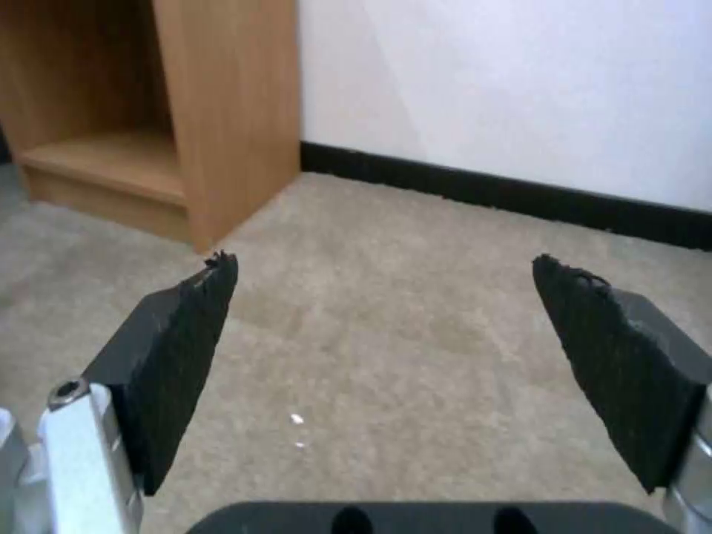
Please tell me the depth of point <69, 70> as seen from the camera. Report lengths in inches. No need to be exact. Around 27 in
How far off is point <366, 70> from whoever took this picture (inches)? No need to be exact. Around 27 in
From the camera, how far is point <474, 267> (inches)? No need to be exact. Around 21 in
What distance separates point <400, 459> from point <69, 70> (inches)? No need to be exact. Around 32 in
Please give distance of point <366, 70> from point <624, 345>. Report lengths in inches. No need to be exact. Around 26 in
